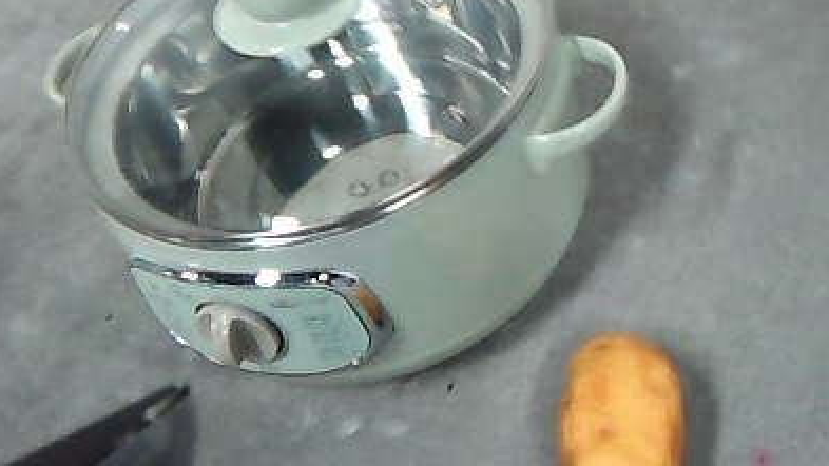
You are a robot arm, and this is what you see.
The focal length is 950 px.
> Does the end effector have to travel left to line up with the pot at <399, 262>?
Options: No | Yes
Yes
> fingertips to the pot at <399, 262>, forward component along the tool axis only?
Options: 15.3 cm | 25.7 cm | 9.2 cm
25.7 cm
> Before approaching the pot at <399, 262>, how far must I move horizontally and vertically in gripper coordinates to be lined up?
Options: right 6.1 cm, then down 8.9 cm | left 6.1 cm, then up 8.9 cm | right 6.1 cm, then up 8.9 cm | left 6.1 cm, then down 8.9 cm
left 6.1 cm, then down 8.9 cm
